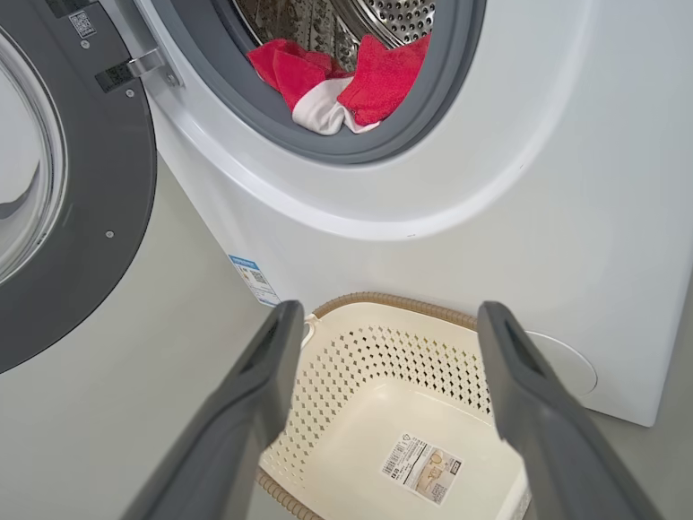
What's the depth of the point at [9, 228] in this frame? Measure in centimeters. Answer in a sentence. -> The estimated depth of the point at [9, 228] from the camera is 45.4 centimetres.
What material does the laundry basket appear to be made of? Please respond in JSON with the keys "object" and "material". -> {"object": "laundry basket", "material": "plastic"}
Tell me whether the point at [560, 280] is closer to the camera than the basket at pixel [385, 307]. -> Yes.
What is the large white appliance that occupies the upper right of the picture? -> A front-loading washing machine
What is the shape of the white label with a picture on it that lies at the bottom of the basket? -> Rectangular
From the camera, how far is the point at [456, 346]? Measure in centimeters. Answer in a sentence. -> By my estimate, the point at [456, 346] is 47.2 centimetres from the camera.
how far the basket at pixel [385, 307] from the point at [640, 225]
Measure in centimeters. Answer in a sentence. -> The straight-line distance between the basket at pixel [385, 307] and the point at [640, 225] is 28.7 centimetres.
